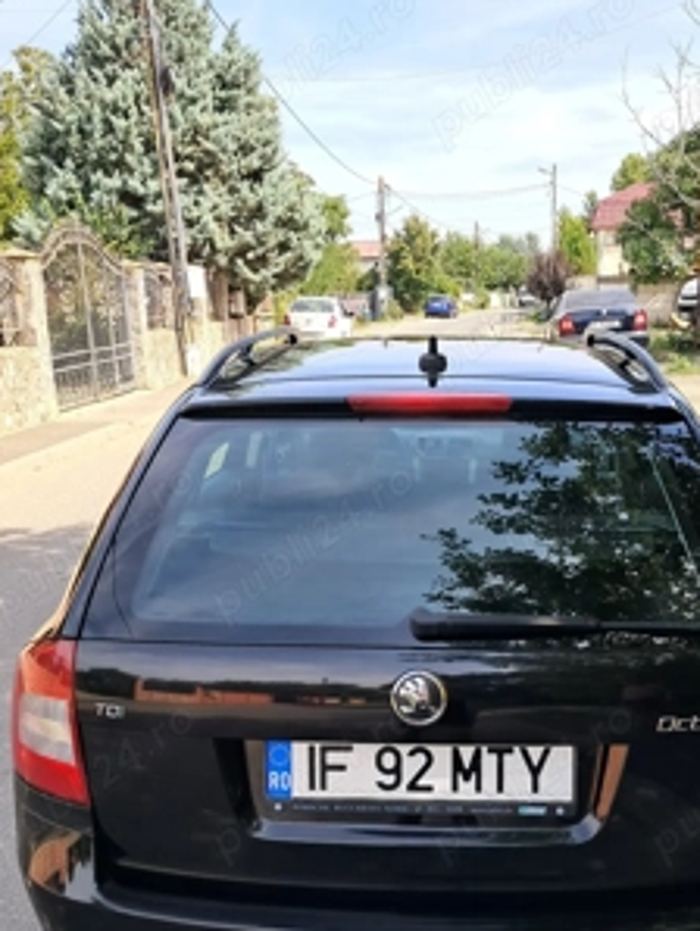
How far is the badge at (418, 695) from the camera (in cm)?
157.5
